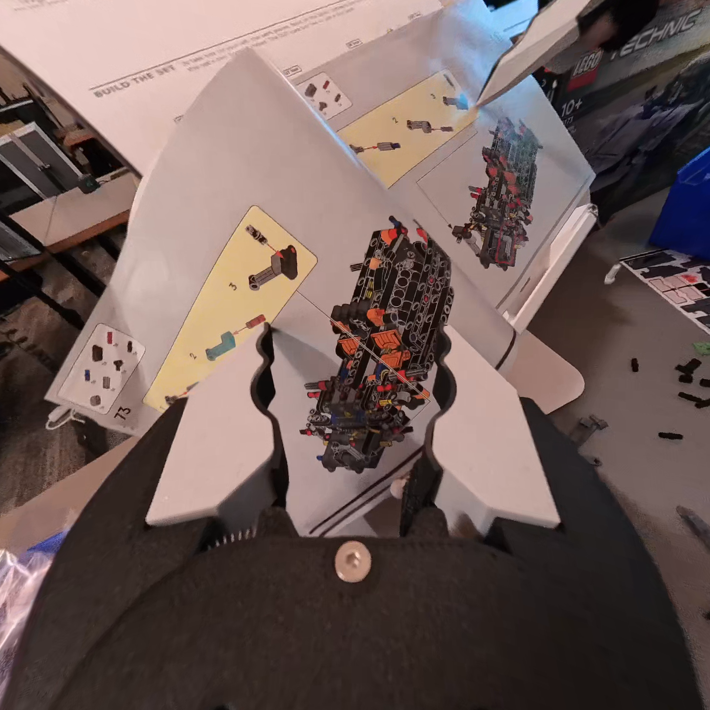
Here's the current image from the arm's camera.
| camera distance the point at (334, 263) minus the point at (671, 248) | -292 mm. |
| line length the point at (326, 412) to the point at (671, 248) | 579 mm. |
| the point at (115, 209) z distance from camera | 1169 mm. |
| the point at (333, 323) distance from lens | 147 mm. |
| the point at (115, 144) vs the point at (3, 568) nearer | The point at (115, 144). |
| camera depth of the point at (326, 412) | 162 mm. |
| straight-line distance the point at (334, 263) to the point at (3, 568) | 319 mm. |
